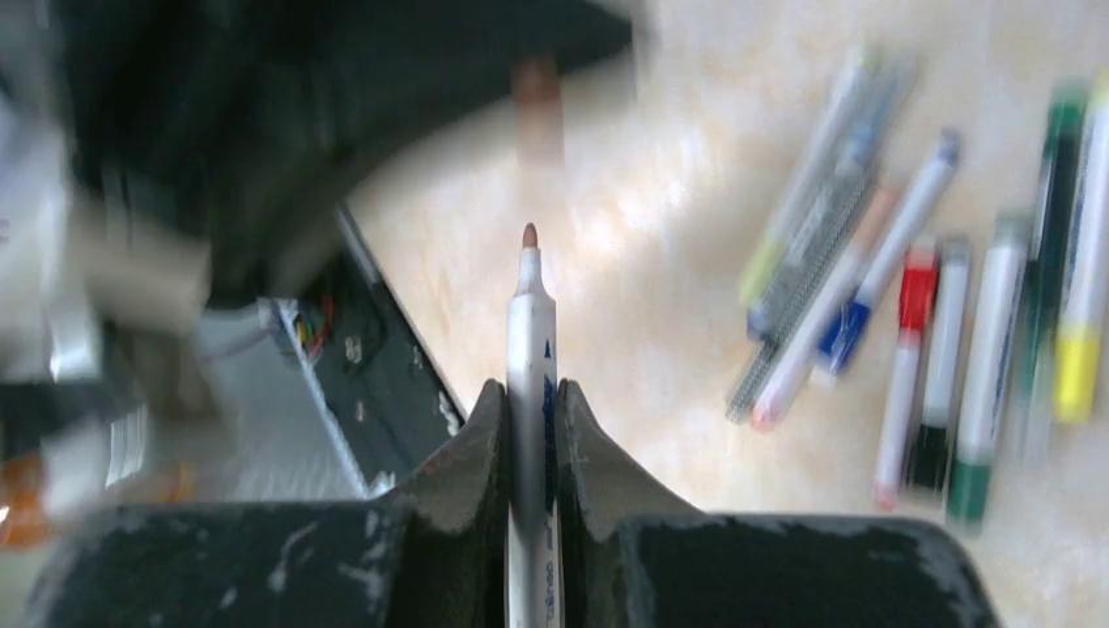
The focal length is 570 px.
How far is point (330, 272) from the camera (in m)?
0.487
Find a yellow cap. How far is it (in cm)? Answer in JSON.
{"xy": [1079, 340], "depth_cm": 20.6}
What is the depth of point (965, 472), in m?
0.222
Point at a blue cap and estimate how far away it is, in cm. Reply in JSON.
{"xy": [841, 339], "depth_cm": 25.0}
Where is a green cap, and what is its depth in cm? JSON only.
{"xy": [968, 489], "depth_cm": 22.2}
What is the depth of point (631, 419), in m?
0.321
